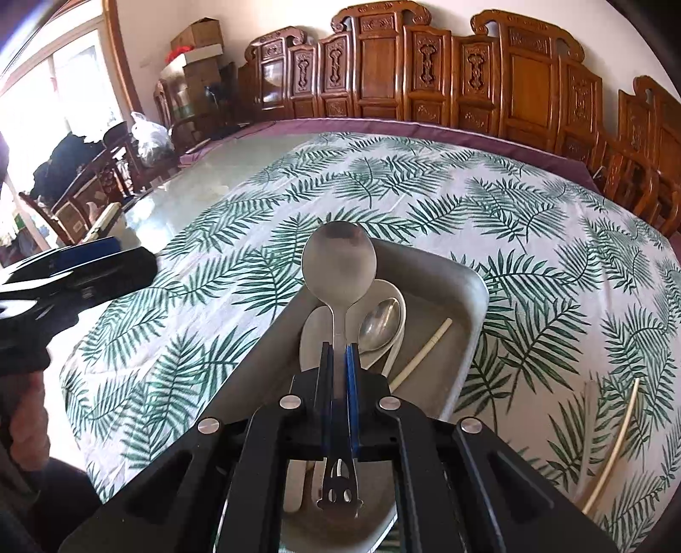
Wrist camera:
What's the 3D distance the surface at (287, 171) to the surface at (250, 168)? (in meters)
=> They're about 0.116 m apart.
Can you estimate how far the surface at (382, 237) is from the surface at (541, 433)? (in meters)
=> About 0.250 m, straight-line.
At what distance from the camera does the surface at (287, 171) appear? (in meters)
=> Close to 0.455 m.
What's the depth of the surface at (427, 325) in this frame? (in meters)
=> 0.203 m or so.
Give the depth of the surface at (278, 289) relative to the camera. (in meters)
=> Close to 0.256 m.
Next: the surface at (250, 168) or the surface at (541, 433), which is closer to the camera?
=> Closer: the surface at (541, 433)
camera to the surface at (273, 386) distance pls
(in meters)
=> Maybe 0.177 m.
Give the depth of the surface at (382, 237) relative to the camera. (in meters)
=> The camera is 0.286 m from the surface at (382, 237).
